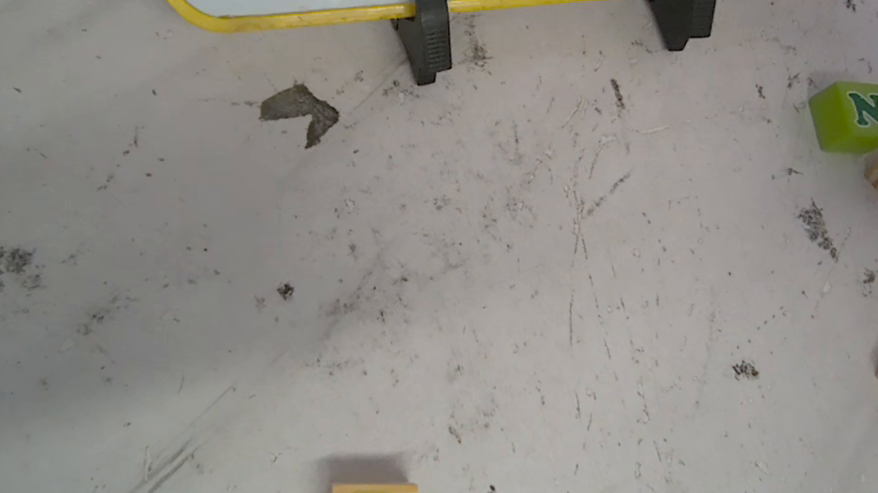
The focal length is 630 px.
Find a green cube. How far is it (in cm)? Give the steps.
Position in the image: (854, 123)
Endpoints: (842, 82), (862, 153)
Span in pixels = sqrt((862 - 842)**2 + (153 - 82)**2) = 74 px
Actual span ~ 3.5 cm
Depth = focal length * actual span / span in pixels = 630 * 3.5 / 74 = 29.8 cm
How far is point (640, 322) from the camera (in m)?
0.277
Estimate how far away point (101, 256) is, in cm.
23.7
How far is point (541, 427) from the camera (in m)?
0.252
